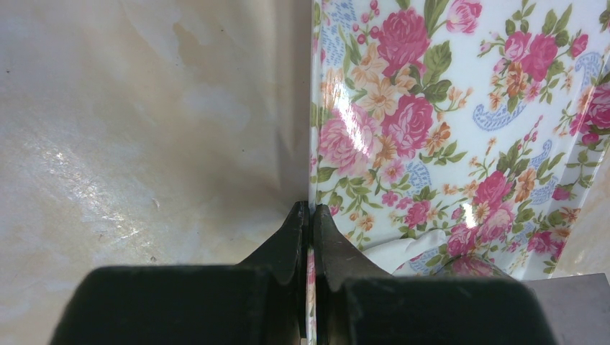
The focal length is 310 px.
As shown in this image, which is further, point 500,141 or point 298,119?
point 500,141

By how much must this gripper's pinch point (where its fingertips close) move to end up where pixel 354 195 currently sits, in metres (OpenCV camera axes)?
(0.022, -0.008, 0.003)

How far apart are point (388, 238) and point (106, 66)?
150mm

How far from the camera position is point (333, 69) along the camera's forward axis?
0.12 m

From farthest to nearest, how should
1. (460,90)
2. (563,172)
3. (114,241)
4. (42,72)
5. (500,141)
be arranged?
(563,172) > (500,141) > (460,90) > (114,241) > (42,72)

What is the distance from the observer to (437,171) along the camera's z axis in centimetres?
16.5

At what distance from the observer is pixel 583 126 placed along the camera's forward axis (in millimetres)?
195

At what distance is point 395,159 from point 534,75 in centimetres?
9.0

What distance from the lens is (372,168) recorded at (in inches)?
5.87

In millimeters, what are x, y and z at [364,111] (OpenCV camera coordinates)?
(23, -27, 135)

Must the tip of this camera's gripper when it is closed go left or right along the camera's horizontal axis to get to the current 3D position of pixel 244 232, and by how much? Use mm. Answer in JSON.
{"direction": "left", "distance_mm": 30}

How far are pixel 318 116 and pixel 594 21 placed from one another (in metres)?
0.16

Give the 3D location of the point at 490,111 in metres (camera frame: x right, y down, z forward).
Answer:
(0.094, -0.032, 0.161)

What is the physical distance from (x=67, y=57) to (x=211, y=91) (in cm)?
4.3

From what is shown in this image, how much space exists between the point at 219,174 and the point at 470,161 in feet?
0.44

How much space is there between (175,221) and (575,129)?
239mm

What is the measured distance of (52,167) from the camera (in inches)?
4.06

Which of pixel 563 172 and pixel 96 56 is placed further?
pixel 563 172

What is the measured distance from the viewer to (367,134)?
0.461 ft

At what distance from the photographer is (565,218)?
0.707ft

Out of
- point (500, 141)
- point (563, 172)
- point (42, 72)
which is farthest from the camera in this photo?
point (563, 172)

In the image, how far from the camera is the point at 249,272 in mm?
35

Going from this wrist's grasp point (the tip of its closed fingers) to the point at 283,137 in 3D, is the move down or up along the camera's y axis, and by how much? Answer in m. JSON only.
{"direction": "up", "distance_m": 0.034}

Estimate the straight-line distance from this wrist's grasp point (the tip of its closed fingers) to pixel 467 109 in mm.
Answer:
94

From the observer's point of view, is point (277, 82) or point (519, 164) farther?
point (519, 164)

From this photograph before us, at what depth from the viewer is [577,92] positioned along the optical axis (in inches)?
7.13

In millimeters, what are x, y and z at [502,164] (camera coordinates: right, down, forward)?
(114, -5, 182)
